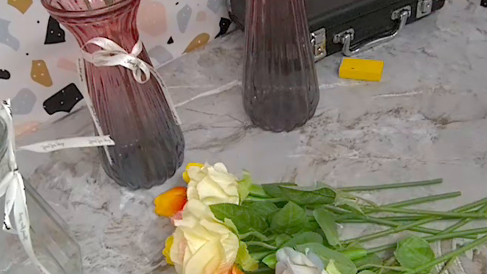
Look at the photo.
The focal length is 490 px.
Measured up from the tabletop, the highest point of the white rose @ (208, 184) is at 8 cm.
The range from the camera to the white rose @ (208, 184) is 48 cm.
